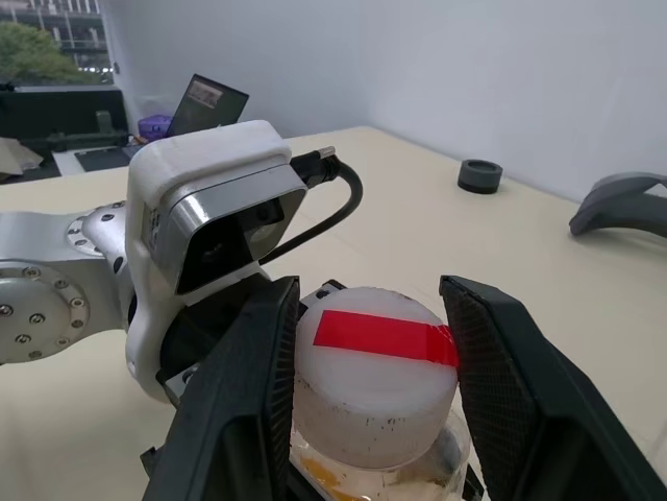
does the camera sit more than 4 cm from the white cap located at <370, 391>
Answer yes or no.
Yes.
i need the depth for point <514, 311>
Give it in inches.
About 3.0 in.
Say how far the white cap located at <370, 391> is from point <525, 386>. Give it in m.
About 0.032 m.
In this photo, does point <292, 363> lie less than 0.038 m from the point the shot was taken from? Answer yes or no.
No.
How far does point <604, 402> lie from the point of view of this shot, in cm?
About 6.2 cm.
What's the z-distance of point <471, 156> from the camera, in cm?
About 68.3 cm.
